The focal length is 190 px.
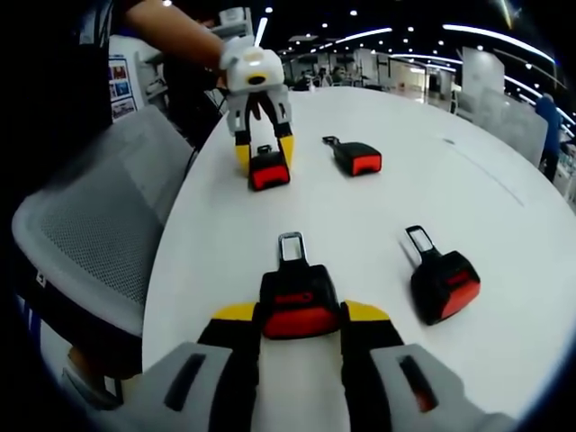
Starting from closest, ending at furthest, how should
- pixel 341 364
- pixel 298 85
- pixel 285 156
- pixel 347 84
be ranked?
pixel 341 364 < pixel 285 156 < pixel 298 85 < pixel 347 84

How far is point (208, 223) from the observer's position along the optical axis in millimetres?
209

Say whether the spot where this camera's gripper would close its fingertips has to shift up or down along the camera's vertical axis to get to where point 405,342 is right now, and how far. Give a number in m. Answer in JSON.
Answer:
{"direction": "down", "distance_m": 0.021}

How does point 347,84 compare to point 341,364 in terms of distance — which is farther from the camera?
point 347,84

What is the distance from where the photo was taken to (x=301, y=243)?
0.17 metres

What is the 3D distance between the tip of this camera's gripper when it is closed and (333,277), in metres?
0.04

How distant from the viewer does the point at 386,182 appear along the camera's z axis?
0.23 meters

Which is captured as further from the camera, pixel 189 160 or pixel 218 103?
pixel 218 103

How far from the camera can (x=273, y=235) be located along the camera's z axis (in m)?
0.18

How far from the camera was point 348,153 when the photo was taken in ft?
0.76

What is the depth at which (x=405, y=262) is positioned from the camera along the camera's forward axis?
140 mm

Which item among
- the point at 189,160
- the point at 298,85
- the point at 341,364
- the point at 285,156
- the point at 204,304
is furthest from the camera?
the point at 298,85

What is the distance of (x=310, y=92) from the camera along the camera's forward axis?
45.09 inches

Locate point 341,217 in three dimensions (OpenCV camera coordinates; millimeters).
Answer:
(47, -4, 190)

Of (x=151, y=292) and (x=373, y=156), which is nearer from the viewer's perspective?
(x=151, y=292)

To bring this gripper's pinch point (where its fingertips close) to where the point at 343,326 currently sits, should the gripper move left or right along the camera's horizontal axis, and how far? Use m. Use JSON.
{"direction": "right", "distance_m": 0.022}

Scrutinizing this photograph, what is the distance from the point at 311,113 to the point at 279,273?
1.872ft

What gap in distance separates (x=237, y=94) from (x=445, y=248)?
12.47 inches

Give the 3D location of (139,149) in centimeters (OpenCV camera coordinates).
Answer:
(-29.2, -13.4, 24.9)

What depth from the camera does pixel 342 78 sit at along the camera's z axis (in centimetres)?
453.4

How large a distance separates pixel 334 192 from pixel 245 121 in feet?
0.53

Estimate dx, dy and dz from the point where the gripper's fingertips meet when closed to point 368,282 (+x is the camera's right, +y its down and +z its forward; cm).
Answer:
(5.2, -1.5, 0.9)

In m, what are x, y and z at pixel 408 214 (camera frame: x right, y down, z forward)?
(0.121, -0.007, 0.179)

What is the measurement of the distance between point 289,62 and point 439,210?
7.02m

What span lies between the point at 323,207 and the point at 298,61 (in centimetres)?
695.2

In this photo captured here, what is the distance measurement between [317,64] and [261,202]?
6841 mm

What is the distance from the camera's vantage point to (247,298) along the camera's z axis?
0.14 m
